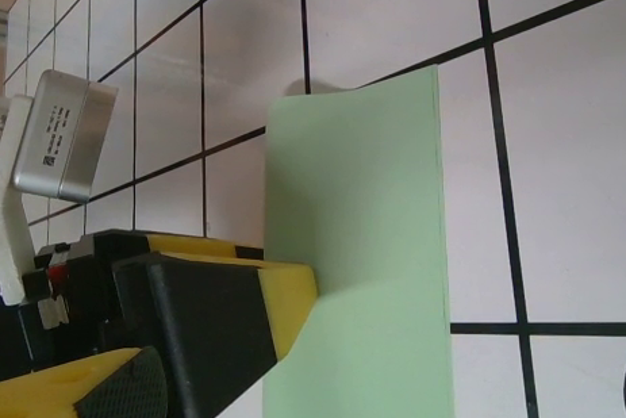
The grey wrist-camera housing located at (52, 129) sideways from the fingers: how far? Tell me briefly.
11.3 cm left, roughly.
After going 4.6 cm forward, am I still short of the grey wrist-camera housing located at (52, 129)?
Yes
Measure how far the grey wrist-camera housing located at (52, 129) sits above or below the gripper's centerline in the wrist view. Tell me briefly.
Offset is 0.8 cm up.
